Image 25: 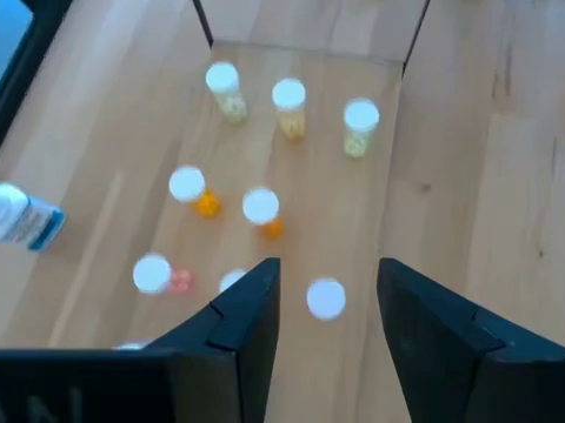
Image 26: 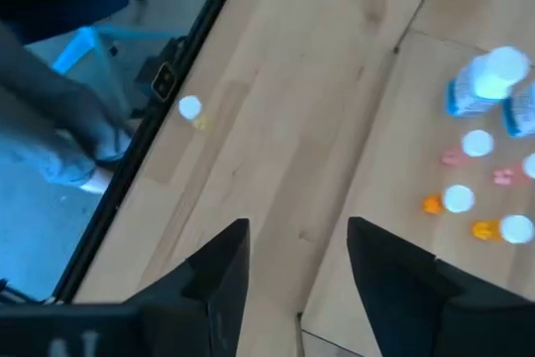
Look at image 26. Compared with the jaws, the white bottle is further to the right in the image.
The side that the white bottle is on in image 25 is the left.
